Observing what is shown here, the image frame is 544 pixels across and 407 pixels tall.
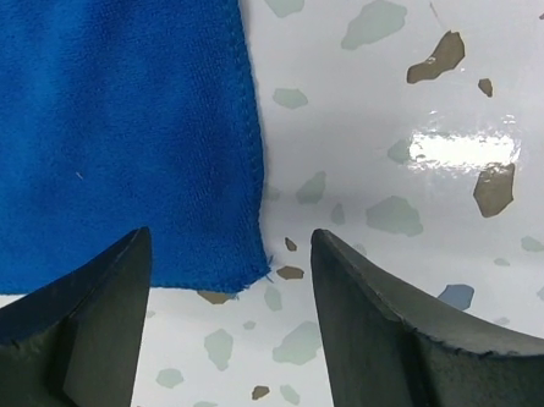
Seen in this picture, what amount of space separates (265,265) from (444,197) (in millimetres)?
70

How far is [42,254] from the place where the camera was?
0.663ft

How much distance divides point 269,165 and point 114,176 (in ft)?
0.20

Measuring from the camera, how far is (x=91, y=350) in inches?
3.42

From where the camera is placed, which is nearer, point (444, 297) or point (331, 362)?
point (331, 362)

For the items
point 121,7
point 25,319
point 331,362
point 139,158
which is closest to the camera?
point 25,319

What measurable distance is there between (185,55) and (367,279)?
9.8 cm

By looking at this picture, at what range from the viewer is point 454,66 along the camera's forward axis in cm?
15.1

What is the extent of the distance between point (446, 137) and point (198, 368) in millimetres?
144

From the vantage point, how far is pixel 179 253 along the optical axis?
0.628 ft

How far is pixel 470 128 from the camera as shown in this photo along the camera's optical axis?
0.16 meters

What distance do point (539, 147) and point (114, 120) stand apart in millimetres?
144

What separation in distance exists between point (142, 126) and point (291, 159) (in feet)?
0.18

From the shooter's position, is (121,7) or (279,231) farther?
(279,231)

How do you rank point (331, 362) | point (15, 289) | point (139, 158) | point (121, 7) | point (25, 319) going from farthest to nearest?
point (15, 289)
point (139, 158)
point (121, 7)
point (331, 362)
point (25, 319)

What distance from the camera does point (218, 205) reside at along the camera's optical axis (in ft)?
0.59

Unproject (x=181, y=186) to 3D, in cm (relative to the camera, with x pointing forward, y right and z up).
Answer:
(17.9, -3.4, 0.6)

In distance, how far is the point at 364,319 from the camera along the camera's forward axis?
94mm

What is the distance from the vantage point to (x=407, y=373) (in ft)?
0.24

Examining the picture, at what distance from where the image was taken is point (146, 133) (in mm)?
172

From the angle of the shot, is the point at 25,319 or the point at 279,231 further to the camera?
the point at 279,231

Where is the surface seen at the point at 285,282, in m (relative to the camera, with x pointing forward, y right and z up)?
(0.192, 0.005, -0.031)

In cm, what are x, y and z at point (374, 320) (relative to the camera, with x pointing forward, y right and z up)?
(8.9, 1.8, -2.1)
